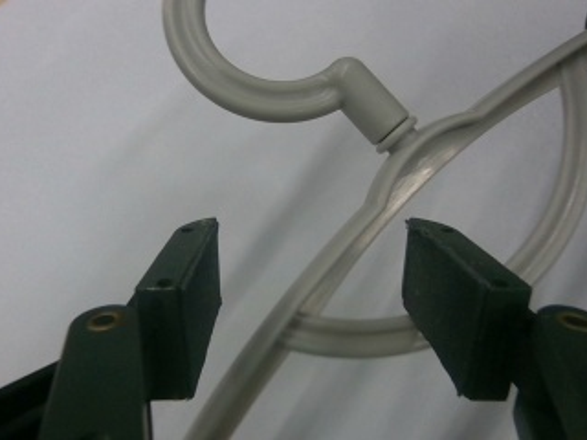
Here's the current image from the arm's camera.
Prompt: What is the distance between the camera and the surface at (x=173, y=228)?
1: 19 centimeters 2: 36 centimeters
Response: 1

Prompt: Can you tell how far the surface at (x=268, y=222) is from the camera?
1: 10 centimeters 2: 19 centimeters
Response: 2

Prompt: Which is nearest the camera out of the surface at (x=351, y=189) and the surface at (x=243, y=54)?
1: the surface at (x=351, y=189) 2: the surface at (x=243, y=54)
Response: 1

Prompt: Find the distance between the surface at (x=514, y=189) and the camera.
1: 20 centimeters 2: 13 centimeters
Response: 1

